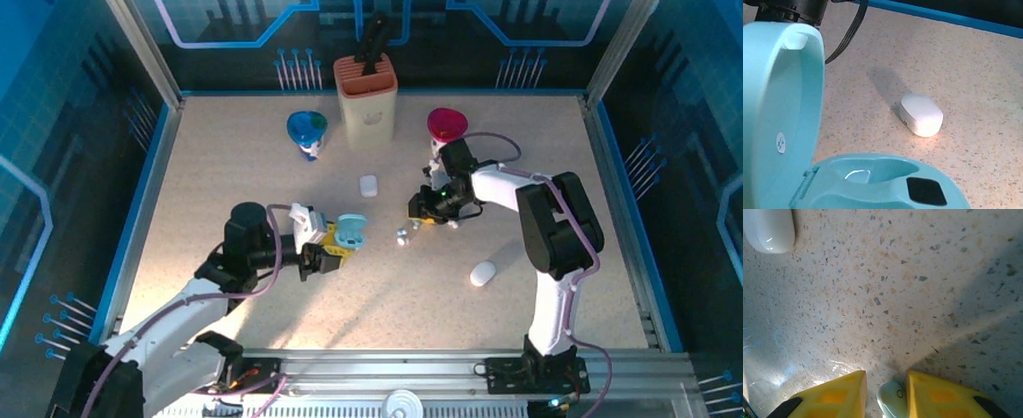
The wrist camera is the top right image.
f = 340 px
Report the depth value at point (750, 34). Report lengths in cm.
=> 6.2 cm
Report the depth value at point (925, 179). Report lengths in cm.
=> 8.4 cm
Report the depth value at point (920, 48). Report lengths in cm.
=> 57.7 cm
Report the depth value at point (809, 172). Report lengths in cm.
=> 8.6 cm
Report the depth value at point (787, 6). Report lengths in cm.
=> 28.3 cm
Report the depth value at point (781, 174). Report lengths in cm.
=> 7.8 cm
